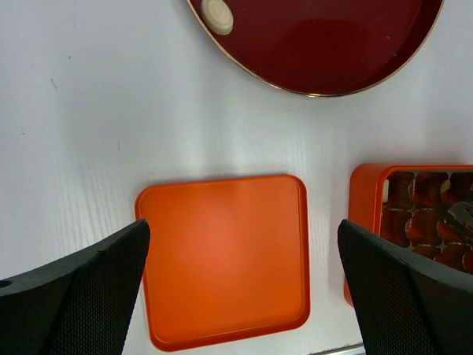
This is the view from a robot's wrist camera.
Q: How far is the orange lid from the end of the gripper fingers (metres)?
A: 0.218 meters.
Q: How far in front of the end effector tip, along its axis, is the red plate @ 311,47 (metres)?
A: 0.252 meters.
Q: How far to the side of the end effector does the red plate @ 311,47 lie (metres)?
A: 0.072 meters to the right.
